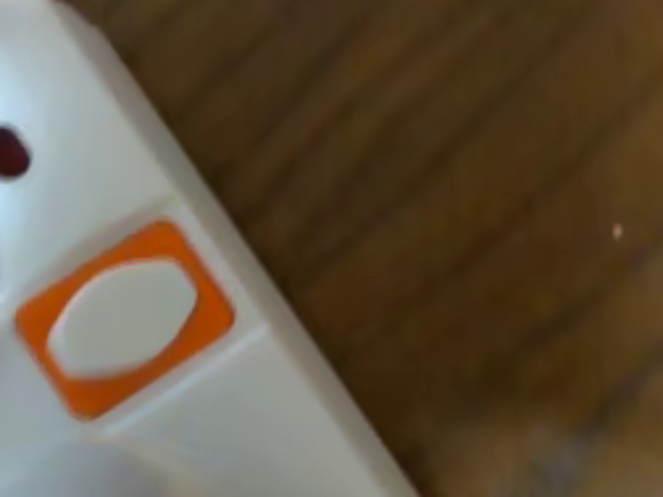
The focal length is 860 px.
In camera coordinates, pixel (398, 487) has a depth of 10.8 cm.
In camera coordinates, pixel (274, 343) has a depth of 10.2 cm.
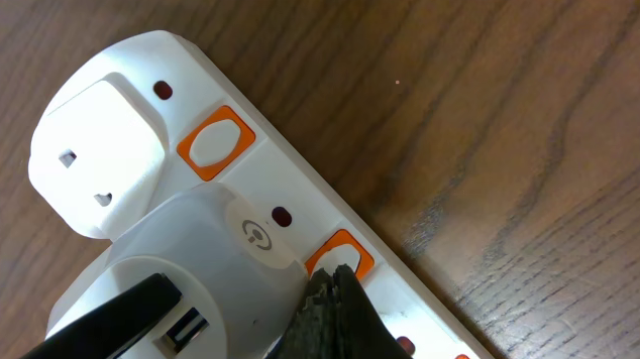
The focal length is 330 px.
In camera coordinates, pixel (510, 304) has a depth of 11.6 cm.
In camera coordinates, pixel (379, 96) has a depth of 11.4 cm.
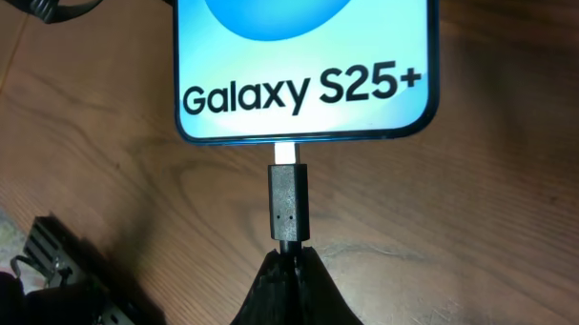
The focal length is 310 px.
In camera coordinates, pixel (407, 123) has a depth of 7.1 cm.
In camera coordinates, pixel (87, 301) has a depth of 36.8 cm.
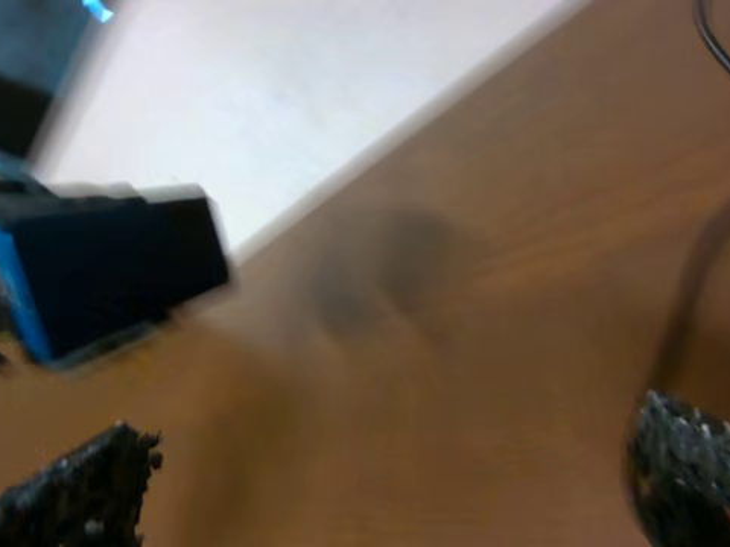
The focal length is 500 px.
In camera coordinates, pixel (603, 116) has a depth of 36.1 cm.
In camera coordinates, pixel (117, 488) has a depth of 8.6 cm.
